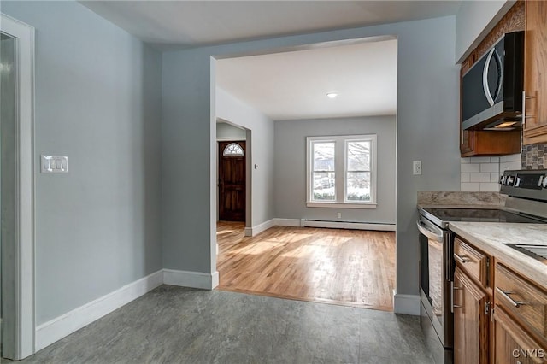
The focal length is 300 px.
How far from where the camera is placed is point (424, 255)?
222 centimetres

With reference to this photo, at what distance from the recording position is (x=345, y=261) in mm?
4105

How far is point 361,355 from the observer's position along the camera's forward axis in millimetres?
1949

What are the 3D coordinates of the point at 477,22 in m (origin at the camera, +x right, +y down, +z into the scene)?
(1.34, -1.05, 1.99)

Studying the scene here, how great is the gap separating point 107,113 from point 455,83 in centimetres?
292

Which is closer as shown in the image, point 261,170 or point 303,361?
point 303,361

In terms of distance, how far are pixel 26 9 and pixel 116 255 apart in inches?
75.4

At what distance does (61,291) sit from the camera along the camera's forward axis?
2.17m

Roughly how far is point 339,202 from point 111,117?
17.2 ft

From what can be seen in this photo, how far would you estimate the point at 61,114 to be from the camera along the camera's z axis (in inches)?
85.4

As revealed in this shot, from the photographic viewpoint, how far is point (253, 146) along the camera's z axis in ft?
19.8

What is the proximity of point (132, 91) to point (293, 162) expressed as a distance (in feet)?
15.3

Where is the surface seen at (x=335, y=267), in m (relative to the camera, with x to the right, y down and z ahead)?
(0.80, 1.09, 3.87)

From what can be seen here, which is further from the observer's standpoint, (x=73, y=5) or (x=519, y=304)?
(x=73, y=5)

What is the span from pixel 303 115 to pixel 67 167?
506cm

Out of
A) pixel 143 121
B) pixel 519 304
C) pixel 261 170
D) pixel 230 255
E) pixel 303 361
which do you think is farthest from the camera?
pixel 261 170

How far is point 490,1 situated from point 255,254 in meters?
3.84

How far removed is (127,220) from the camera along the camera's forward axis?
2.79m

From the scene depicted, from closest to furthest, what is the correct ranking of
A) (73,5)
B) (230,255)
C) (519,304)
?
1. (519,304)
2. (73,5)
3. (230,255)

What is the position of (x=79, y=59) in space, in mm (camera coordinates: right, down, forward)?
(-1492, -941, 2309)

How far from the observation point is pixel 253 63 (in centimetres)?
362

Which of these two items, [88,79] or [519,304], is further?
[88,79]

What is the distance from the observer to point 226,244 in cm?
525
